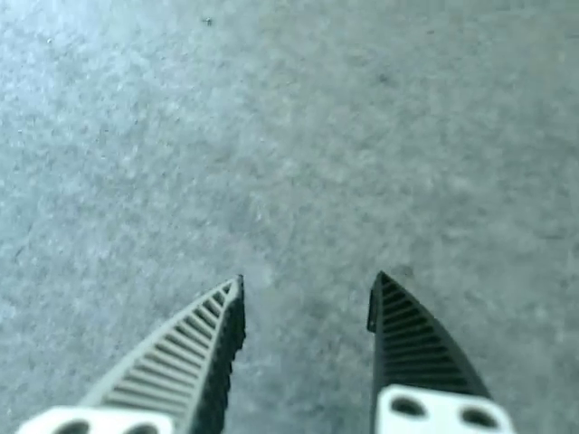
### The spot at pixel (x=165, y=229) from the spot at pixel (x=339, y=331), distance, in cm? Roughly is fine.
They're about 9cm apart.

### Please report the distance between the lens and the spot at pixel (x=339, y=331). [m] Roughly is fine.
Close to 0.17m.

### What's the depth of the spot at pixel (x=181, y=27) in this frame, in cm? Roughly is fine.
I'd estimate 25cm.

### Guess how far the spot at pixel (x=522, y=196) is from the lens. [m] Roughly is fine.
The depth is 0.20m.

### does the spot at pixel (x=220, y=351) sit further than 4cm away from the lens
Yes

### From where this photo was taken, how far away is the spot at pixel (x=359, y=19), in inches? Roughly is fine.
It's roughly 10in from the lens.

